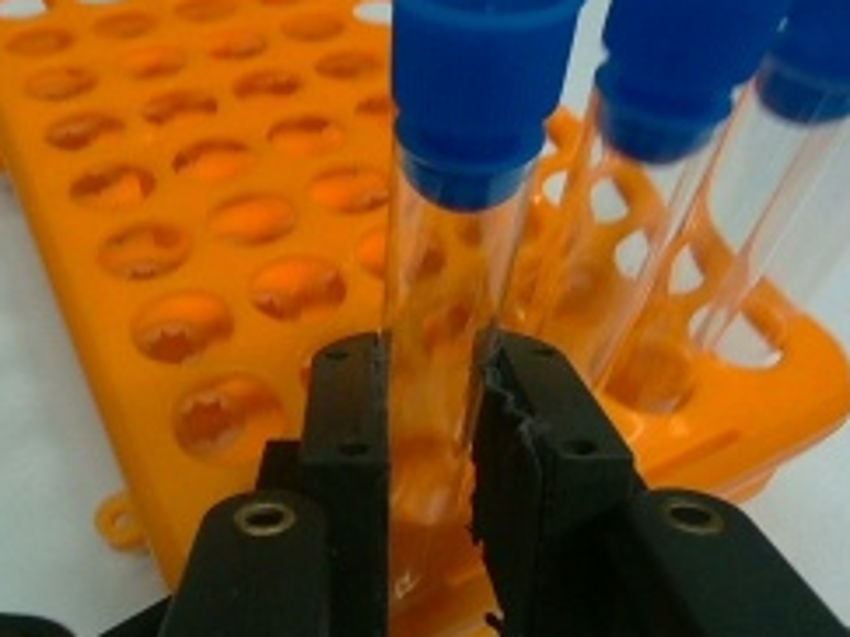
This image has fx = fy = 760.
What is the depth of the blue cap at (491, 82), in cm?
5.9
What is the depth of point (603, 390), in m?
0.13
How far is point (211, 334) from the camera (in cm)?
13.9
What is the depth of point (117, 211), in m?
0.16
